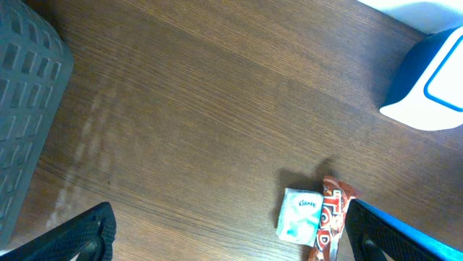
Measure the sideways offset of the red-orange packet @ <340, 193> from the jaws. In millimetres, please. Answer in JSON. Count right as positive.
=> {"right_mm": 154}
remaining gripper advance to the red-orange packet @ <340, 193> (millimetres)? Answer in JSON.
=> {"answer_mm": 191}
